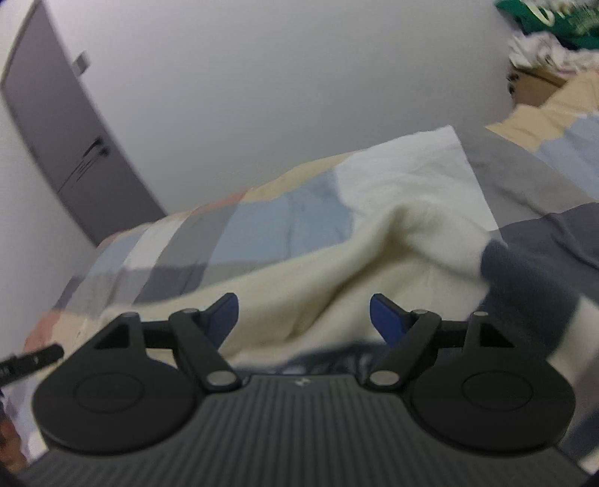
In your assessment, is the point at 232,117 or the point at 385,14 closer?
the point at 385,14

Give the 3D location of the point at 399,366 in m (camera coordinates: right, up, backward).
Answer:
(0.024, -0.033, -0.062)

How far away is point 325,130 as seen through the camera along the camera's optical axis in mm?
939

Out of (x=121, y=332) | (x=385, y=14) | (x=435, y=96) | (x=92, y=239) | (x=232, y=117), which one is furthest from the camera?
(x=92, y=239)

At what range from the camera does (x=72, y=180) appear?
129.6 cm

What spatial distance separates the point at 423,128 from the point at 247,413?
1.010 meters

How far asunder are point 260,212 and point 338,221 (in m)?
0.162

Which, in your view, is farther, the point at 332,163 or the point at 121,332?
the point at 332,163

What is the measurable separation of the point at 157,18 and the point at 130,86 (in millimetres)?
327

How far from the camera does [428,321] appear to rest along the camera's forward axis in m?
0.085

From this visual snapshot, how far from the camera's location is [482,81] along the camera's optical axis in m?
0.691

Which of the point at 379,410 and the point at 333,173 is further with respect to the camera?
the point at 333,173

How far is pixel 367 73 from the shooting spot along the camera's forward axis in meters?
0.776

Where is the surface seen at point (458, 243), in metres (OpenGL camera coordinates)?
(0.127, -0.006, -0.202)

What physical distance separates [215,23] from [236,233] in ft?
2.589

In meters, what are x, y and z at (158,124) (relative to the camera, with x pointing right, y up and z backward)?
(-0.618, 0.474, -1.004)

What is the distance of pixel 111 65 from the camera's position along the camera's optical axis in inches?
32.22

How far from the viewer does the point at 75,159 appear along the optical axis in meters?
1.183

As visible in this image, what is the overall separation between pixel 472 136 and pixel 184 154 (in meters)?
1.114

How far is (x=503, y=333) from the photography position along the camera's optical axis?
0.068 m

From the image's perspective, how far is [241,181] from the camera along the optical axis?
3.738ft

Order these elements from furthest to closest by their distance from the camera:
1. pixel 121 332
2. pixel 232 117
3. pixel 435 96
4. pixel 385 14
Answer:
pixel 232 117 → pixel 435 96 → pixel 385 14 → pixel 121 332

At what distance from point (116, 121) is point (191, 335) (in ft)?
4.539
